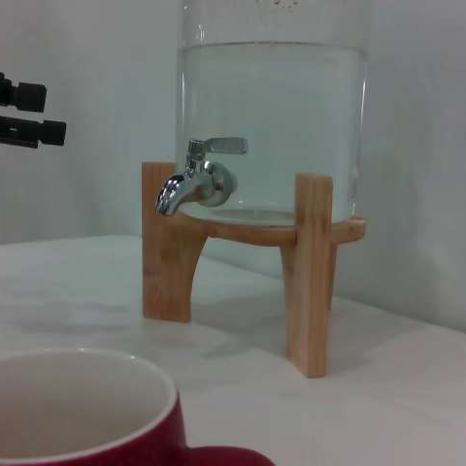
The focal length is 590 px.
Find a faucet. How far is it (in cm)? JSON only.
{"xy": [199, 179], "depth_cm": 42.4}
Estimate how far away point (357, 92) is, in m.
0.443
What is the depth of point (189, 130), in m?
0.436
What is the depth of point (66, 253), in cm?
79.3
